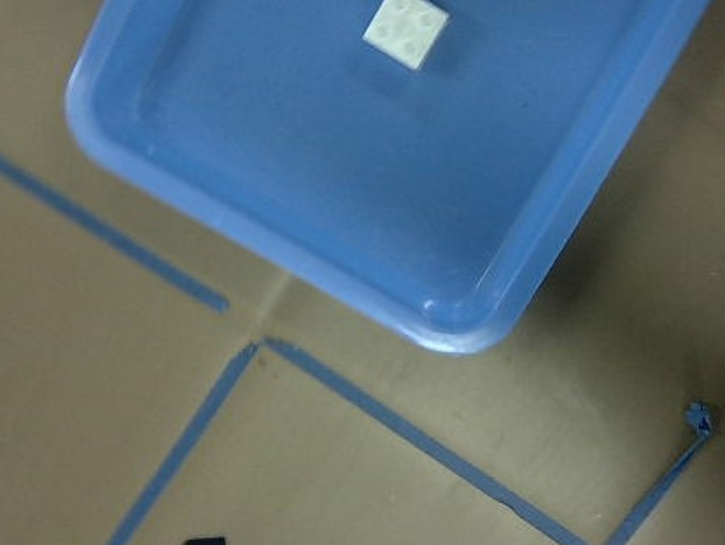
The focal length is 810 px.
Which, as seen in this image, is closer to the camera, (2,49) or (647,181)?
(647,181)

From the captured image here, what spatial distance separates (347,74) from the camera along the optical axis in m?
0.447

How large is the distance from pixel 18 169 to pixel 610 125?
1.118 ft

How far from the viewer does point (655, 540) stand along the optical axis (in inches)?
18.50

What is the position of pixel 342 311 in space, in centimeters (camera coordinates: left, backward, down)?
(1.1, -47.3, 2.2)

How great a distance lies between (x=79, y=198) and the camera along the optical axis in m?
0.486

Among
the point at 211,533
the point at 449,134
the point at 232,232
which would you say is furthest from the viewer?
the point at 211,533

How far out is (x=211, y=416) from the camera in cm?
49.7

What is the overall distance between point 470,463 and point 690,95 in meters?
0.243

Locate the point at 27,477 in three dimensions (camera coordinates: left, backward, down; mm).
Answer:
(207, -523, 127)

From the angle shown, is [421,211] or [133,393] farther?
[133,393]

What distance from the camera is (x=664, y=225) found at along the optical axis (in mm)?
437

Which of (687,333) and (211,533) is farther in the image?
(211,533)

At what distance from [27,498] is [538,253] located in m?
0.352

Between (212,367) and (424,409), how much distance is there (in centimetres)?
12.8

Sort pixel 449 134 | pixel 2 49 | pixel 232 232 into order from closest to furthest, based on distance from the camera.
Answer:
pixel 232 232, pixel 449 134, pixel 2 49

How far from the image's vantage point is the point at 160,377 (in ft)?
1.634

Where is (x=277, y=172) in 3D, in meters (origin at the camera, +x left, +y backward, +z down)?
(0.048, -0.461, -0.056)

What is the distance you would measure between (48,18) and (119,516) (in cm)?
30.0

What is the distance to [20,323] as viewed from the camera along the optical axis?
505mm

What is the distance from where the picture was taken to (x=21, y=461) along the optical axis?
1.710 feet

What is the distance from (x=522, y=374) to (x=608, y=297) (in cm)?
6.6

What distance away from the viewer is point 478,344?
41.4cm
